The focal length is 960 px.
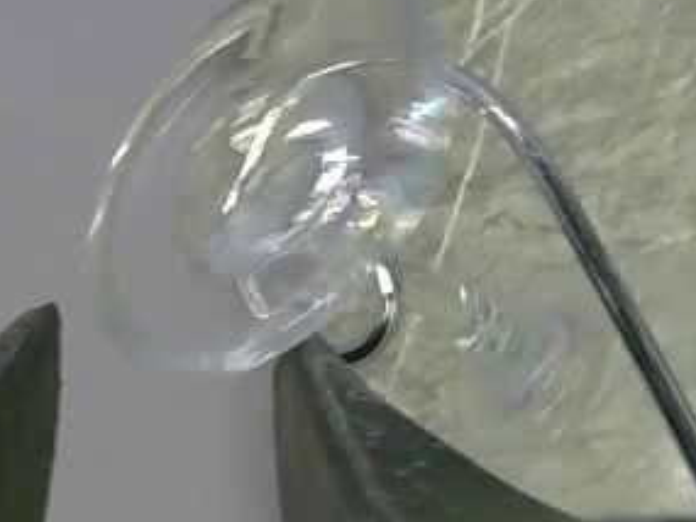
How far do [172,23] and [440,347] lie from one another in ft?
0.806

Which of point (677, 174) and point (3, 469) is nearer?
point (3, 469)

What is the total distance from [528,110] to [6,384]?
43.9 centimetres

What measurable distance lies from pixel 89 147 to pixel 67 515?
185mm

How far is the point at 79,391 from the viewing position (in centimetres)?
45.6

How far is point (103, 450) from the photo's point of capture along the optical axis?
46.4cm

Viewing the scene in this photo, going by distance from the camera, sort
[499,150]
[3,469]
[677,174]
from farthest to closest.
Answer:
[499,150] → [677,174] → [3,469]

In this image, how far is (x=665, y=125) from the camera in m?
0.475

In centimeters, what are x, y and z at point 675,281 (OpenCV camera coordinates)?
(14.6, 0.9, 45.7)

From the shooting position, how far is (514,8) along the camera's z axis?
534mm

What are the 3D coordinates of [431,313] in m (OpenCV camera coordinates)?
(0.042, 0.027, 0.519)

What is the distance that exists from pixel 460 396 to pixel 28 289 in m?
0.222

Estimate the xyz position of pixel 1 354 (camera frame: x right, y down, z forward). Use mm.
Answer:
(-44, 12, 118)

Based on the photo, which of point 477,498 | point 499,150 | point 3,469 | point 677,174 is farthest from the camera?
point 499,150

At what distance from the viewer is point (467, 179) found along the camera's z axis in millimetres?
525

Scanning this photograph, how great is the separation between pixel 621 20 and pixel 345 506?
462mm

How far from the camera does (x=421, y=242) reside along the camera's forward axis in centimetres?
53.2

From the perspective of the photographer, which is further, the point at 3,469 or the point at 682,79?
the point at 682,79

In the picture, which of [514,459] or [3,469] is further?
[514,459]

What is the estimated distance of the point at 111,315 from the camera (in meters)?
0.481

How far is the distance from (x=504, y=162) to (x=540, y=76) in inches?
1.91

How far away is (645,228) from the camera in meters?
0.470

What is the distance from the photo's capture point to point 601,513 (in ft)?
1.481
